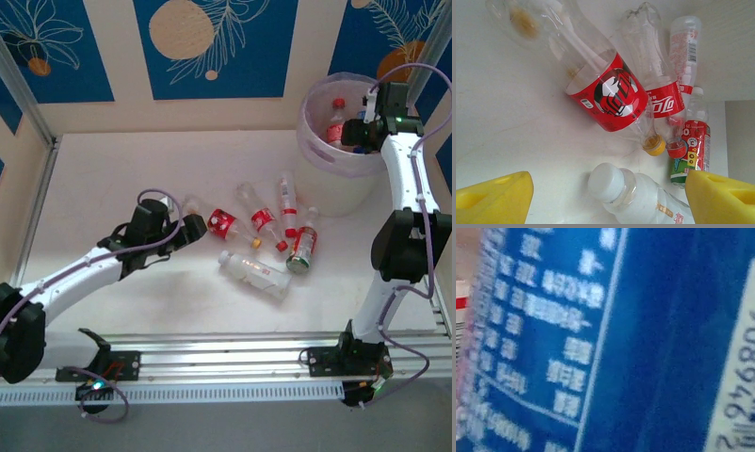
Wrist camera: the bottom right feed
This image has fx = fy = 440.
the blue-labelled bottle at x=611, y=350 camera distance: 5 centimeters
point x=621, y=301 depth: 5 centimeters
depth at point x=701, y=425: 5 centimeters
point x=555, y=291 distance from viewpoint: 5 centimeters
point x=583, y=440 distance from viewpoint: 5 centimeters
